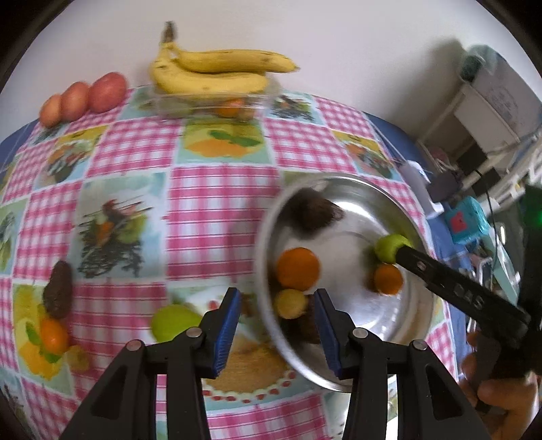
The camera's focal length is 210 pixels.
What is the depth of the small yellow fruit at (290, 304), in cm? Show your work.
True size ≈ 2.5 cm
Opposite edges: (290, 288), (290, 319)
Size in the image = 319 − 288 = 31 px
Depth = focal length × true size ÷ size in the image = 210 × 2.5 ÷ 31 = 16.9 cm
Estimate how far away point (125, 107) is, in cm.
24.1
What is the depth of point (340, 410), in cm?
15.1
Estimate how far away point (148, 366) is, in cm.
5.9
